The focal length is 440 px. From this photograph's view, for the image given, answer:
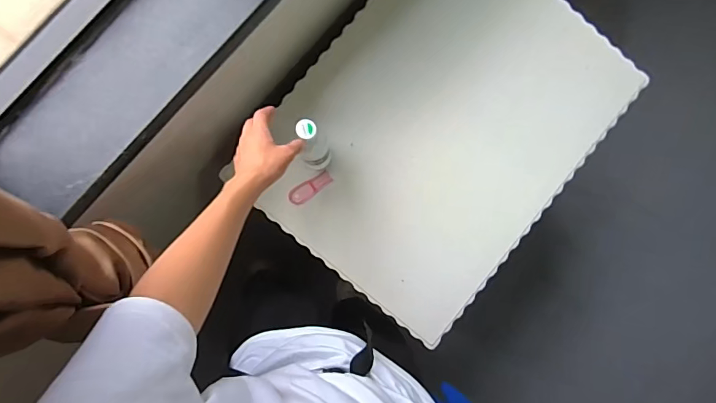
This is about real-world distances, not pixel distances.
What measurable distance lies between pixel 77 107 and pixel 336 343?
490mm

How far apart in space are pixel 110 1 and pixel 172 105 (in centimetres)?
15.3

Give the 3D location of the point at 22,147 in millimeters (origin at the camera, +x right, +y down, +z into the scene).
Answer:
(-455, -71, 635)

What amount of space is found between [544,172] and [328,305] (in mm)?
855

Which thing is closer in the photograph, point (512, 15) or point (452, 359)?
point (512, 15)

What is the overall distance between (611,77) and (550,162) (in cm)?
23.5

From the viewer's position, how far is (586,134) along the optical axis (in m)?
0.92

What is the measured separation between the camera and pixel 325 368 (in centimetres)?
60.6

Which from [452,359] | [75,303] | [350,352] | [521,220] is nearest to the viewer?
[75,303]

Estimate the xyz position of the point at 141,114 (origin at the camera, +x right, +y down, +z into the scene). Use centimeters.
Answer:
(-29.9, -11.9, 64.1)

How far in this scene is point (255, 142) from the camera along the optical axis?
0.65 m

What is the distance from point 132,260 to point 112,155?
16.6cm

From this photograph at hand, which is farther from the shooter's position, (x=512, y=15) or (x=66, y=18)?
(x=512, y=15)

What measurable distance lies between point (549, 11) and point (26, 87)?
93.7 cm

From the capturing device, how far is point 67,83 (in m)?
0.64

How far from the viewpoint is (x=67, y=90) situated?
639 mm

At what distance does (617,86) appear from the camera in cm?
94.0

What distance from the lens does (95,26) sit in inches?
25.06

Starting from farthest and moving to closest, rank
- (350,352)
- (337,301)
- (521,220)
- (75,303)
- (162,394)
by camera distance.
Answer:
(337,301), (521,220), (350,352), (75,303), (162,394)

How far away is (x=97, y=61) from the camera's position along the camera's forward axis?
0.64m

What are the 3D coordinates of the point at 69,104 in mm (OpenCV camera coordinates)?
(-393, -131, 638)

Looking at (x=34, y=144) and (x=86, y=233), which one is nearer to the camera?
(x=86, y=233)

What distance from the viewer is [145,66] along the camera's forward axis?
639 millimetres
